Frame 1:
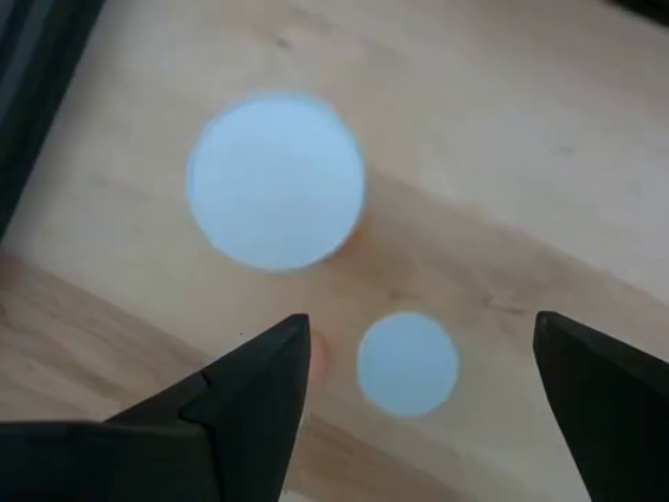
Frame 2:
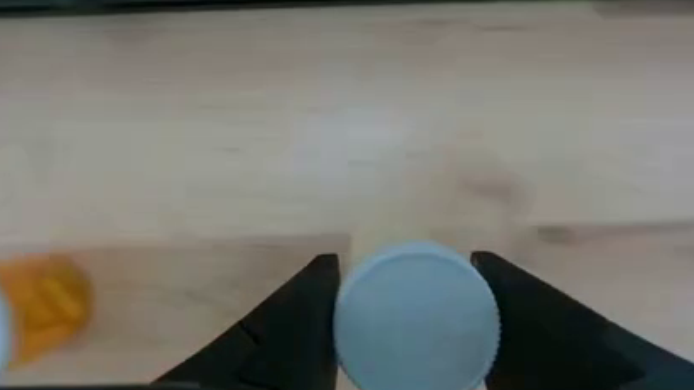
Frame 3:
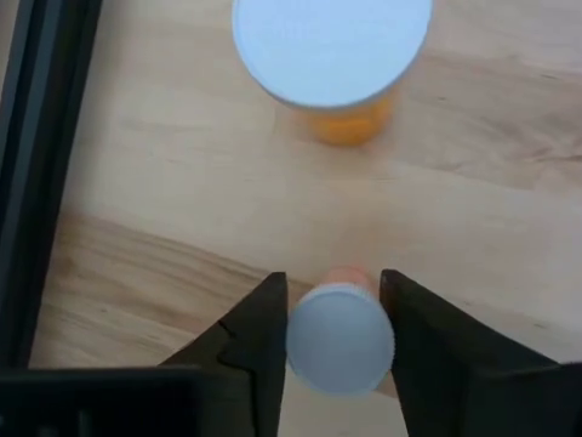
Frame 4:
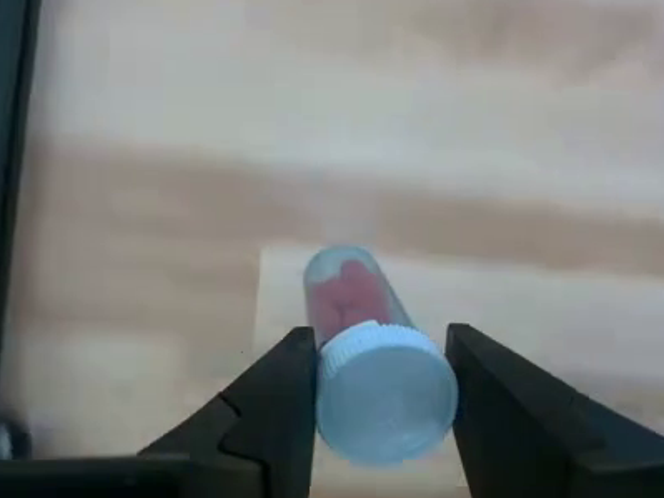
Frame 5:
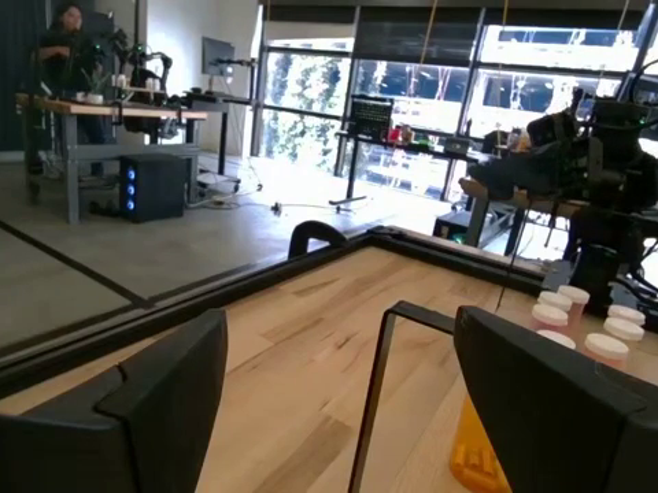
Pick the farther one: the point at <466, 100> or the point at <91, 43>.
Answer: The point at <466, 100>, I'd say.
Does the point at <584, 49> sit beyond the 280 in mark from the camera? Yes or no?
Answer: no
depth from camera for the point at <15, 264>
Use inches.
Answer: About 86.8 in.
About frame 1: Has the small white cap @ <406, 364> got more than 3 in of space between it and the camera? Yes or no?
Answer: yes
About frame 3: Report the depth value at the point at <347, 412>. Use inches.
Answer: It's about 6.2 in away.
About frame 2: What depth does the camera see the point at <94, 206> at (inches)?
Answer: The depth is 9.1 in.
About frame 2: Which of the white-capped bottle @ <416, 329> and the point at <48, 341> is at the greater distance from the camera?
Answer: The more distant is the point at <48, 341>.
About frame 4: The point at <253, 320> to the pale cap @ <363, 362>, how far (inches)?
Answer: My estimate is 6.0 in.
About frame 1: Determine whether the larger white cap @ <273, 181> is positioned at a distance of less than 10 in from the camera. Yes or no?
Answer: yes
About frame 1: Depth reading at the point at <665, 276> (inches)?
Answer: It's roughly 6.5 in from the lens.
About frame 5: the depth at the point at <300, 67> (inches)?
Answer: The point at <300, 67> sits about 175.8 in away.
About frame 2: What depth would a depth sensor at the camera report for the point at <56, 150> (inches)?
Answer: Close to 9.2 in.
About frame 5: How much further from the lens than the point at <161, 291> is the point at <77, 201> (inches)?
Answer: About 27.3 in.
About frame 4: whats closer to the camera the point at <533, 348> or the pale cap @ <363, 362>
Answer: the pale cap @ <363, 362>
